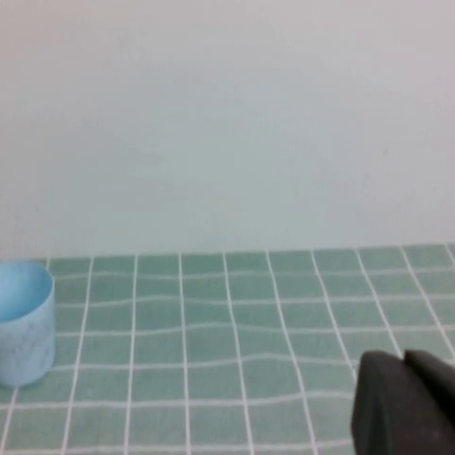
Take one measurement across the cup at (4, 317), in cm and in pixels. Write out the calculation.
Actual size ≈ 10.7 cm
Opposite edges: (4, 262), (4, 385)
Size in pixels = 385 − 262 = 123 px
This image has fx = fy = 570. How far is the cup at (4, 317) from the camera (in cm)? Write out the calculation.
Depth = focal length × actual size ÷ size in pixels = 570 × 10.7 ÷ 123 = 49.6 cm
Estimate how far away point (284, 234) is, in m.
0.640
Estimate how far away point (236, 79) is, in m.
0.528
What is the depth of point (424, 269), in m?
0.606
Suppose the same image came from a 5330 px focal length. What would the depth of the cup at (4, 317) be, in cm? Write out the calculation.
Depth = focal length × actual size ÷ size in pixels = 5330 × 10.7 ÷ 123 = 463.7 cm
